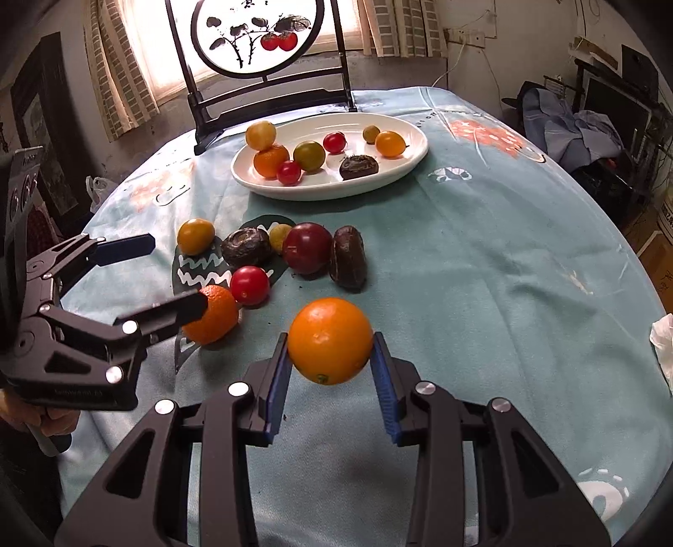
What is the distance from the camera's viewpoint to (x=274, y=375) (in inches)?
3.44

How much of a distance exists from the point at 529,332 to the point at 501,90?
137.6cm

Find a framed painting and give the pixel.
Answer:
[252,38]

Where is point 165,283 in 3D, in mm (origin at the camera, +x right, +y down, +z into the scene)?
(-175, 9, 229)

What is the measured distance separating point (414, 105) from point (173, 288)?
0.562 m

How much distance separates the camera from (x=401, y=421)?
6.6 centimetres

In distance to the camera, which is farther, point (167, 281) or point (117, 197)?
point (117, 197)

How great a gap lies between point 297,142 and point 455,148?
9.55 inches

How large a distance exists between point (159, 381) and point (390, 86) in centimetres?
125.2

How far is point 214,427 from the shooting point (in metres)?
0.057

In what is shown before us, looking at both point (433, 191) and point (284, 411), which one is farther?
point (433, 191)

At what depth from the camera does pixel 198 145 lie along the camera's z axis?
46.6 centimetres

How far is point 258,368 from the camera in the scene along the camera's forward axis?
0.303ft

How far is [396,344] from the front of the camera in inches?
6.09

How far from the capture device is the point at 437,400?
69mm

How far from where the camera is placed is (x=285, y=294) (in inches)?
7.75

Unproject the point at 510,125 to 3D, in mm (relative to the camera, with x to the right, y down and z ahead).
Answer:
(945, -792, 962)

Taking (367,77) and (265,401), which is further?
(367,77)
